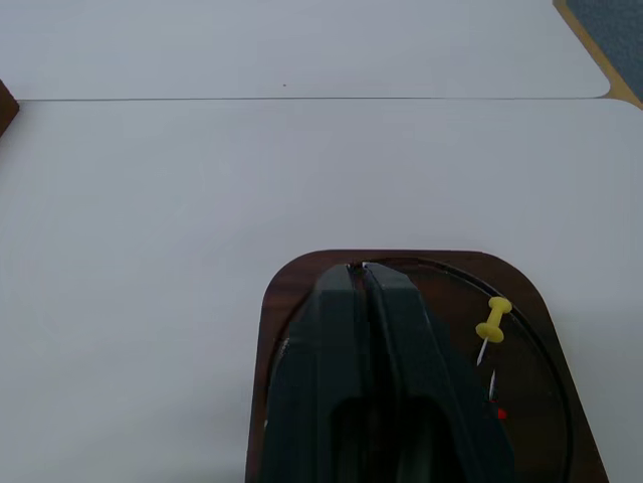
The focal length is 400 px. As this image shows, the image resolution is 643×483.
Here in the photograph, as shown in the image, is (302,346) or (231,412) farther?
(231,412)

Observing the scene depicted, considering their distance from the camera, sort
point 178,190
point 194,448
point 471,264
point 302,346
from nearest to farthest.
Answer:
point 302,346 < point 194,448 < point 471,264 < point 178,190

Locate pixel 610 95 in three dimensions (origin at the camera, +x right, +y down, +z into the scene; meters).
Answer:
(0.167, -0.084, 0.223)

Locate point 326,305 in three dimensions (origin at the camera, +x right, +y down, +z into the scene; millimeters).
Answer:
(2, 11, 71)

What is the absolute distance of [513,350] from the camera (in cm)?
13.1

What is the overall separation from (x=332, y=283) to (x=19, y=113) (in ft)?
0.688

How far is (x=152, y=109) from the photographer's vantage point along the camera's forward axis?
0.200 m

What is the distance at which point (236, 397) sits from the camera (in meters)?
0.122

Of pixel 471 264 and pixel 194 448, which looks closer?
pixel 194 448

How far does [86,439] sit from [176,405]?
0.087 ft

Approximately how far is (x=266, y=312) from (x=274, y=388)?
0.075 m

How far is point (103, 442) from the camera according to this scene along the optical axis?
115mm

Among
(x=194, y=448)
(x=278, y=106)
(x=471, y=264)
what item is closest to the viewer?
(x=194, y=448)

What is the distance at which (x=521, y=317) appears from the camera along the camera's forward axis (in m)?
0.137

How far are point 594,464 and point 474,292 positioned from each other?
0.059 meters

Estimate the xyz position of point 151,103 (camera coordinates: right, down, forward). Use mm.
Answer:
(-85, -71, 203)

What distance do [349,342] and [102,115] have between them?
0.627 feet

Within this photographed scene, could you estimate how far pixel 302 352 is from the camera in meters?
0.063

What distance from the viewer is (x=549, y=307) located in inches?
5.73

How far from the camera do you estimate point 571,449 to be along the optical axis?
0.380ft

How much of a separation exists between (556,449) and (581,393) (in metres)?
0.025

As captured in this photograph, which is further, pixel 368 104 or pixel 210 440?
pixel 368 104

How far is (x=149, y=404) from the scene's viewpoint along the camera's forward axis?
0.398 ft
